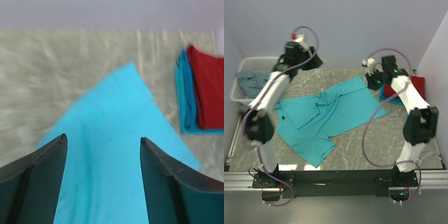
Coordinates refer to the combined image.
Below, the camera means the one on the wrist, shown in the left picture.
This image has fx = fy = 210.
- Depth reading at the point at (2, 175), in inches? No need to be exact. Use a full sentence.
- The estimated depth of the point at (2, 175) from the camera is 3 inches.
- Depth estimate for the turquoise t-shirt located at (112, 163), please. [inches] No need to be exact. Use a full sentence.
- The z-distance from the camera to the turquoise t-shirt located at (112, 163) is 17 inches.
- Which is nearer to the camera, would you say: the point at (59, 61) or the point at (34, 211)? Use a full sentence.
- Of the point at (59, 61) and the point at (34, 211), the shallower in depth is the point at (34, 211).
